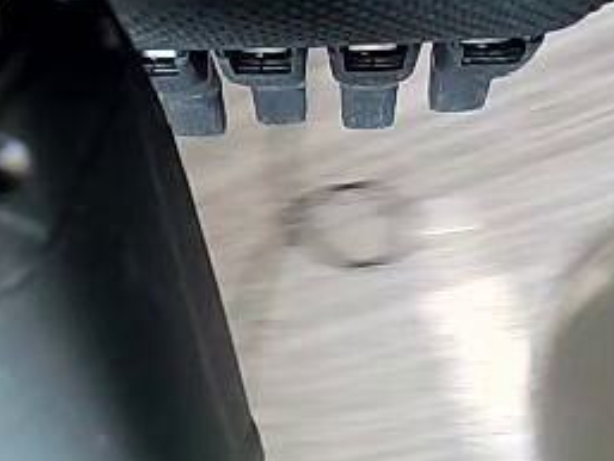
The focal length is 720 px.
Has pixel (134, 261) got more than 0.1 m of space between it and the camera?
A: No B: Yes
-> A
How far apart, point to point, are pixel (431, 168) and pixel (440, 311)?
A: 0.951 m B: 0.245 m C: 0.482 m D: 0.124 m
-> D
Can you tell how far pixel (118, 369) is from the camera?
A: 0.281 m B: 0.134 m C: 0.064 m
-> C
Pixel (321, 306) — depth?
A: 0.661 m B: 1.367 m
-> A
What distance is pixel (125, 15) from the camera at?
A: 0.087 m B: 0.134 m
-> A
